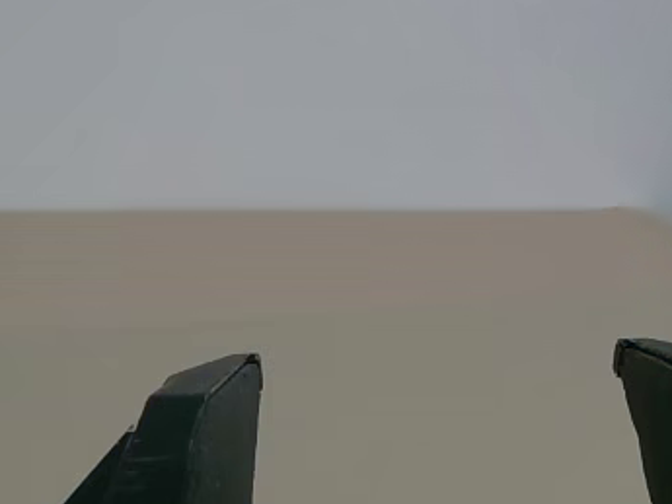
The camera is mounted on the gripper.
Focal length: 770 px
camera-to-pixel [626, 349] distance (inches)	4.0
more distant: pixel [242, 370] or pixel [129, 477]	pixel [242, 370]
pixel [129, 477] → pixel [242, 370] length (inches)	1.0
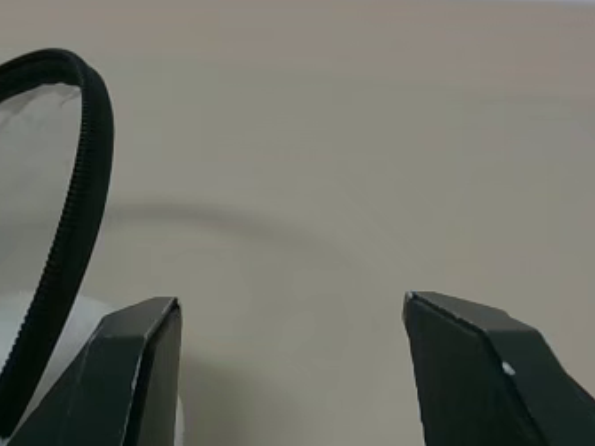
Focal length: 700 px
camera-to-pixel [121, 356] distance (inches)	2.8
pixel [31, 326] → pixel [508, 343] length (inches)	3.7
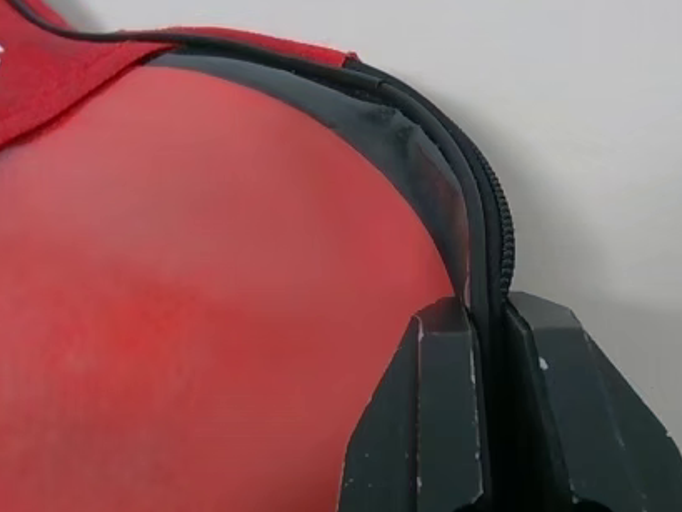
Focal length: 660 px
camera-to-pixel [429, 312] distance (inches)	3.3
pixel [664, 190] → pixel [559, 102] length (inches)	1.2
